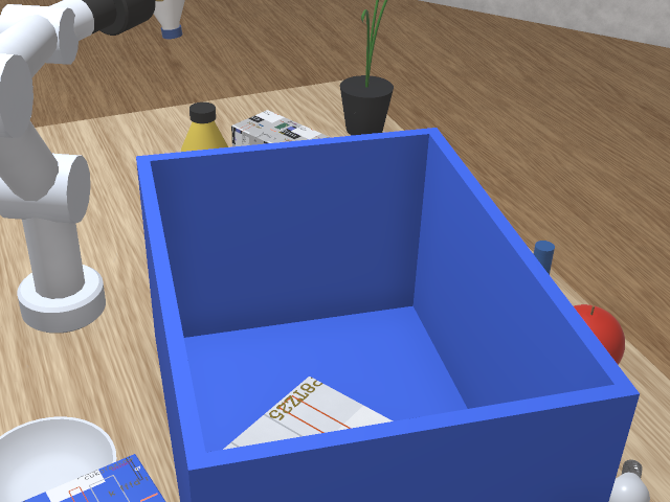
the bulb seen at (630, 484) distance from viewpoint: 791 mm
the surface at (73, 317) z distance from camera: 982 mm
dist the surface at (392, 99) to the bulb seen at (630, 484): 2241 mm
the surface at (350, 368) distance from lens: 954 mm
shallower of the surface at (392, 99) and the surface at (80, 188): the surface at (80, 188)
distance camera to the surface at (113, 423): 884 mm
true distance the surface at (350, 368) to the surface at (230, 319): 141 mm
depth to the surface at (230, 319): 989 mm
